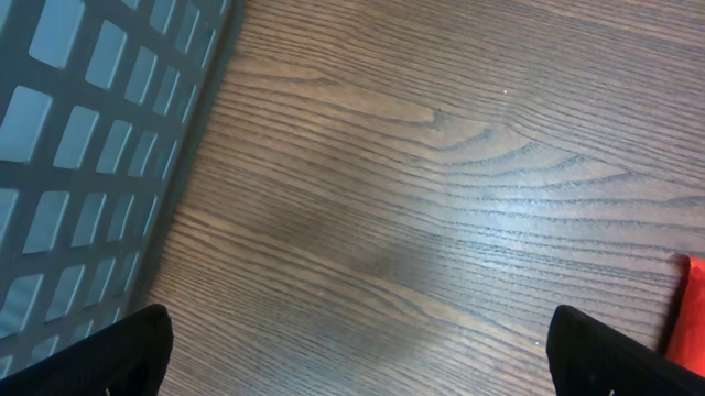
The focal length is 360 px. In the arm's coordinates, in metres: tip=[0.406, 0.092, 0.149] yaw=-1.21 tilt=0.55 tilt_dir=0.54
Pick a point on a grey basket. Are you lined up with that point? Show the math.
Grey basket: at (114, 66)
Where the gripper would land: (376, 265)
Offset right in the image ≈ -0.106 m
Offset up in the image ≈ 0.093 m
Image right, in the arm's axes = (cos(yaw), sin(yaw)) = (cos(-1.21), sin(-1.21)) = (0.353, -0.936)
Image up, in the arm's axes = (-sin(yaw), cos(yaw)) = (0.936, 0.353)
Move = offset right · image right + offset up · image up = -0.106 · (0.353, -0.936) + 0.093 · (0.936, 0.353) = (0.050, 0.132) m
New position = tip + move = (0.406, 0.092) + (0.050, 0.132) = (0.456, 0.224) m
Distance to move = √(0.050² + 0.132²) = 0.141 m
Lined up (within 0.02 m)? 0.141 ≥ 0.02, so no
